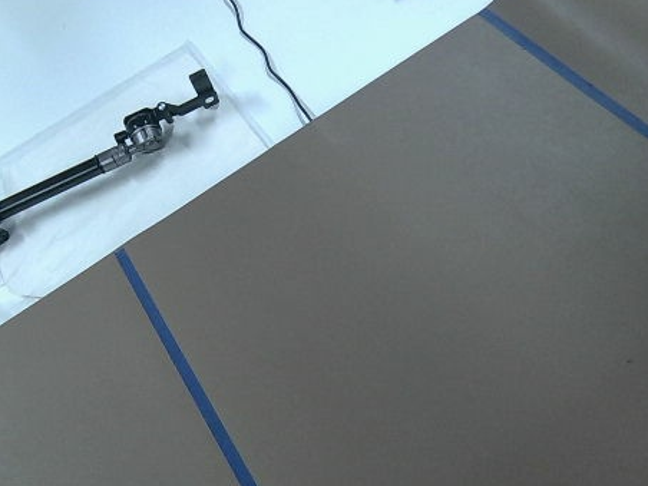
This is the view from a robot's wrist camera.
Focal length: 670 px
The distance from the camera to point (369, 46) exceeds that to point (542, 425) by 0.345 m.
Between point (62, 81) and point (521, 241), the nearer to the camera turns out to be point (521, 241).
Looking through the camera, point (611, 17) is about 0.611 m away.
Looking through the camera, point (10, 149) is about 0.820 m away.
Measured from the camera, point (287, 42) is 0.824 m away.
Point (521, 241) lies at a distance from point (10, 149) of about 0.633 m.
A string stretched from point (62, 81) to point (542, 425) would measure 0.725 m.
